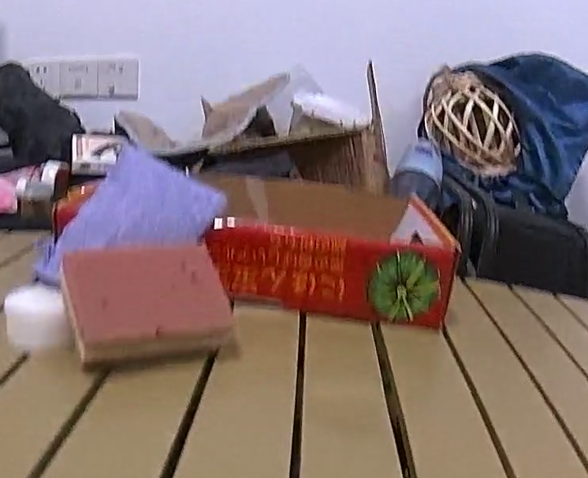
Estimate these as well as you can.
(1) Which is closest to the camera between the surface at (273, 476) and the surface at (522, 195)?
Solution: the surface at (273, 476)
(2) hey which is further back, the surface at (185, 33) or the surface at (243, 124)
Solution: the surface at (185, 33)
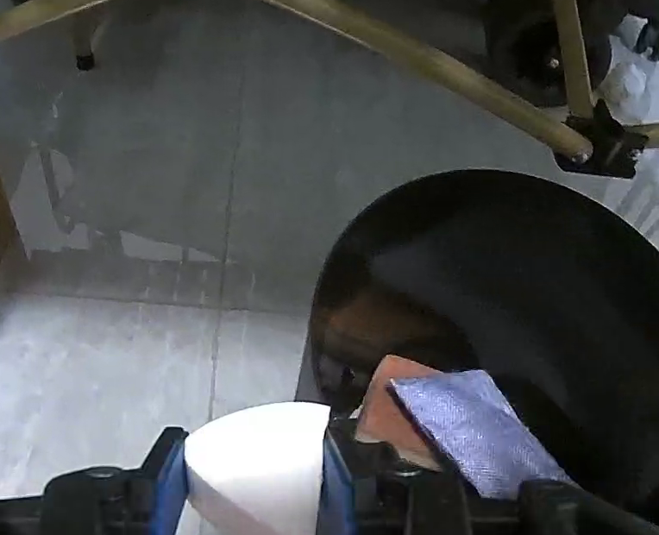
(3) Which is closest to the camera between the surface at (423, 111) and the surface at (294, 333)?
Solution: the surface at (294, 333)
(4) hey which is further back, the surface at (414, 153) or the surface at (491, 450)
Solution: the surface at (414, 153)
